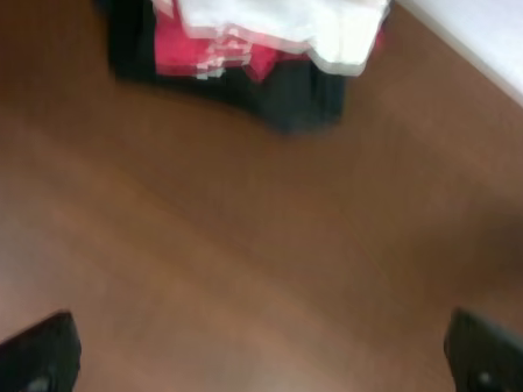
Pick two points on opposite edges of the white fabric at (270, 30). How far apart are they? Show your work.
True size ~ 18.3 cm
Edges: (186, 30), (376, 30)
Size in the image = 376 - 186 = 190 px
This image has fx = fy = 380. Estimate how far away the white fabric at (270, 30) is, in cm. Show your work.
Distance from the camera = focal length * true size / size in the image = 380 * 18.3 / 190 = 36.6 cm
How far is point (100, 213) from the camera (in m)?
0.420
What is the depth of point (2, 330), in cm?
39.0
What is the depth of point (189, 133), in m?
0.448
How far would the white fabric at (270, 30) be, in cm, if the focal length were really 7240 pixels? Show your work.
Distance from the camera = focal length * true size / size in the image = 7240 * 18.3 / 190 = 697.3 cm
